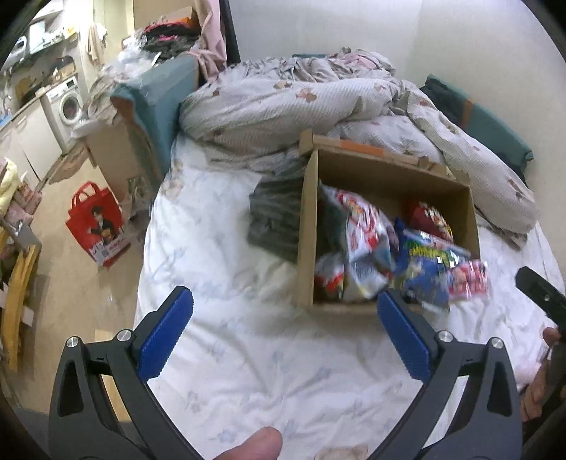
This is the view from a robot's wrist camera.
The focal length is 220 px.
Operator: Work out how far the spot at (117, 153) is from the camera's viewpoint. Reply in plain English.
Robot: Measured from the camera, the spot at (117, 153) is 57.2 cm away.
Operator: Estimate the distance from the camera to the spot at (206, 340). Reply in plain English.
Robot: The range from the camera to the spot at (206, 340) is 24.3 cm.
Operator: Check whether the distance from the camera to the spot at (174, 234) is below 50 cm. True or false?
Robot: True.
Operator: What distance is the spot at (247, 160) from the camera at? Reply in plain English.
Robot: Seen from the camera, the spot at (247, 160) lies at a depth of 46.5 cm.
